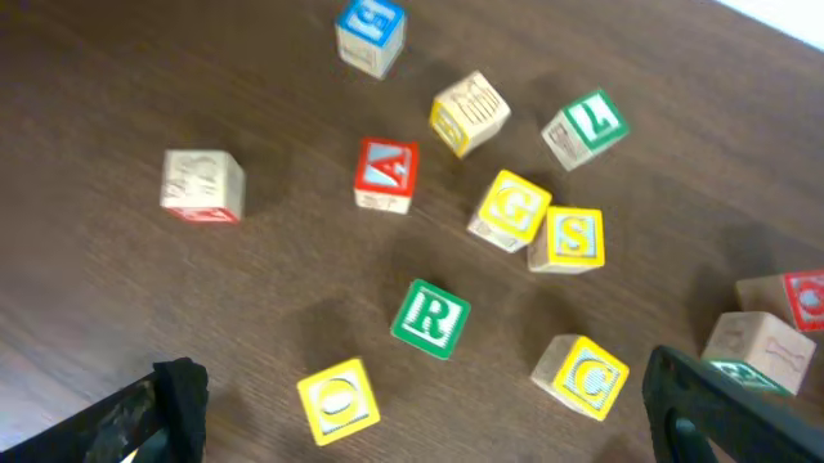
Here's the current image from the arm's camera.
The distance of the cube at 470,109 from the block at 336,391 is about 16cm.
To fit around the block at 336,391, the fingers should spread 3cm.
Of the block at 336,391 and the cube at 470,109, the camera is farther from the cube.
